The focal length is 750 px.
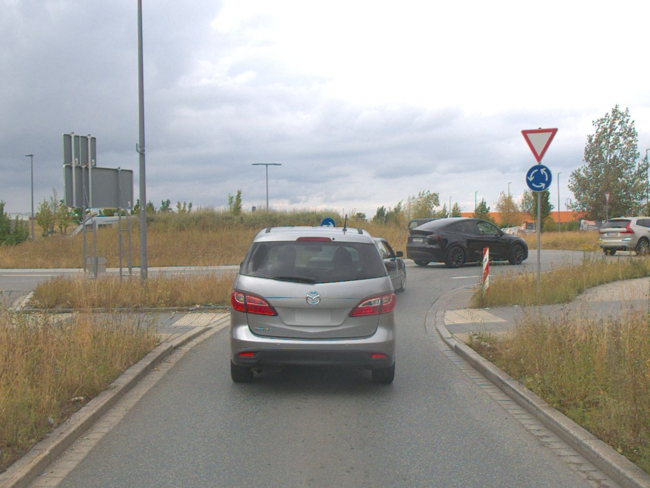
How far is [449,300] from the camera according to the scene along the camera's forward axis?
52.9 ft

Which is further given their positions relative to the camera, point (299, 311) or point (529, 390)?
point (299, 311)

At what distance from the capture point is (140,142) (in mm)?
15952

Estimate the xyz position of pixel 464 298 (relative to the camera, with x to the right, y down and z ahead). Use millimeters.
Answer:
(3079, 1139, 16583)

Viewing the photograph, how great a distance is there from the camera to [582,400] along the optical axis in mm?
6442

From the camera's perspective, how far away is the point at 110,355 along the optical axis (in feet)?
25.1

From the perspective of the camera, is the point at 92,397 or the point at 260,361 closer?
the point at 92,397

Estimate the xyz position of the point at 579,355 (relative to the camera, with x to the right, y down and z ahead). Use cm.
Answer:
(238, 99, 706)

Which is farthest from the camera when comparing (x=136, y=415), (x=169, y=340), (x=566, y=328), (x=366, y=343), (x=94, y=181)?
(x=94, y=181)

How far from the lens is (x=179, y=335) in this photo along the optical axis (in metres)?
11.0

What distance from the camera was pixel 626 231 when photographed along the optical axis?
3225cm

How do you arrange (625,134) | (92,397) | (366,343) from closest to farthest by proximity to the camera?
(92,397)
(366,343)
(625,134)

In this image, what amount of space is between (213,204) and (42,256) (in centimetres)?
1082

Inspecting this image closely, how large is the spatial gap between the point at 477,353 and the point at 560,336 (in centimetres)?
133

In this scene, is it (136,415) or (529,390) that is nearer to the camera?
(136,415)

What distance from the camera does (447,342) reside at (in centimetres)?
1079

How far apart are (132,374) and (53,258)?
24.3 metres

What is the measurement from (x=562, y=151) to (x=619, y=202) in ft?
166

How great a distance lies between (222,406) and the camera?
7.03 m

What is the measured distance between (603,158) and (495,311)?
54.2 m

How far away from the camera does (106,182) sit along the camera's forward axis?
17272 millimetres

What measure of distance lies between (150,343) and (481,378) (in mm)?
4032

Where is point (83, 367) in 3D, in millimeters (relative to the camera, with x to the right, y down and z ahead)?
(-2216, 1085, 6889)
